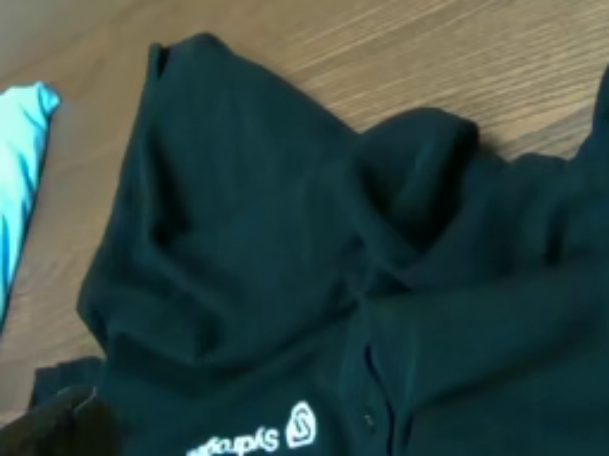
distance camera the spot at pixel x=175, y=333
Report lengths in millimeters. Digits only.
487
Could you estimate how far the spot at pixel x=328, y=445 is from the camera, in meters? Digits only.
0.397
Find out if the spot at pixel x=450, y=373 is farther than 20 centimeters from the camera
Yes.
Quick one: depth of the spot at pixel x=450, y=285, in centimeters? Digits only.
32.3
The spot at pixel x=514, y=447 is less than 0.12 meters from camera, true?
No.
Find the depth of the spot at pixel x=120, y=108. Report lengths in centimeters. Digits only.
69.7
